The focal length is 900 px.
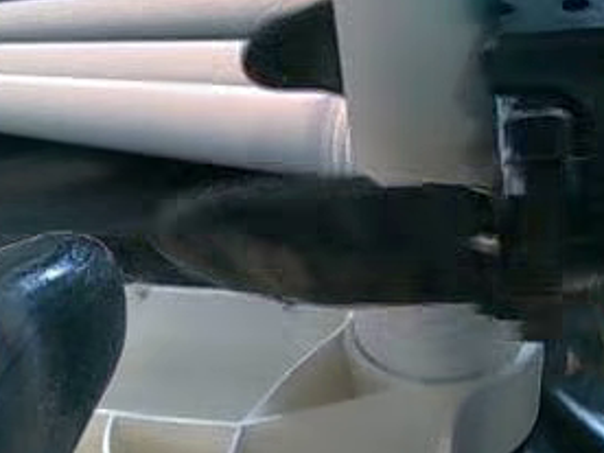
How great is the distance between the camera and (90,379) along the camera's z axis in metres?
0.093

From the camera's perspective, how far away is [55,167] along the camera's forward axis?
15.51 inches

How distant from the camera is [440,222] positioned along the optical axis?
0.168m

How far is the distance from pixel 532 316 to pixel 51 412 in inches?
4.64

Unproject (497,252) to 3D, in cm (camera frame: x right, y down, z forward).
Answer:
(3.7, 0.5, 17.0)

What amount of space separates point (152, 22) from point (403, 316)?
0.318 metres

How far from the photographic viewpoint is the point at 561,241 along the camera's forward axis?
0.166 meters

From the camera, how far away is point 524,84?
16.8cm

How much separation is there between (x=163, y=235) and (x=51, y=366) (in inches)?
4.37

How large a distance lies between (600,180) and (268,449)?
0.104 metres

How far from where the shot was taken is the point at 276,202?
17.5cm

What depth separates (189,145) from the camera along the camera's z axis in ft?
1.216

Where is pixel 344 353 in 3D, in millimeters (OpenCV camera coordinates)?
(11, 33, 241)

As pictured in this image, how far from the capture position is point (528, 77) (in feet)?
0.550

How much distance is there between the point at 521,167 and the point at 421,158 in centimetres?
5.2

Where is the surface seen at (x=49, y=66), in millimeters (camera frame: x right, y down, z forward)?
(-123, -78, 434)

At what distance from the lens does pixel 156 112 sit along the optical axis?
378 millimetres
